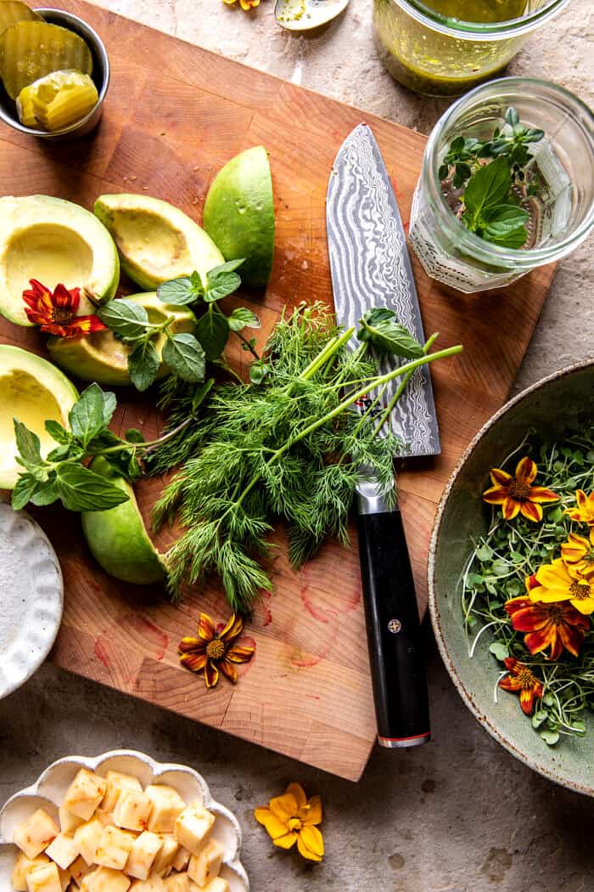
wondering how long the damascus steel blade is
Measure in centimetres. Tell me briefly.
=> I'd say 17.3 centimetres.
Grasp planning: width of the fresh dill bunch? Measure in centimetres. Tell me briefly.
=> My estimate is 11.4 centimetres.
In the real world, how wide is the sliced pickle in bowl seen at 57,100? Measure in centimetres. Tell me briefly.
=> Close to 2.8 centimetres.
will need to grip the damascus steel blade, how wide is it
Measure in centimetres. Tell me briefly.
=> Just about 4.2 centimetres.
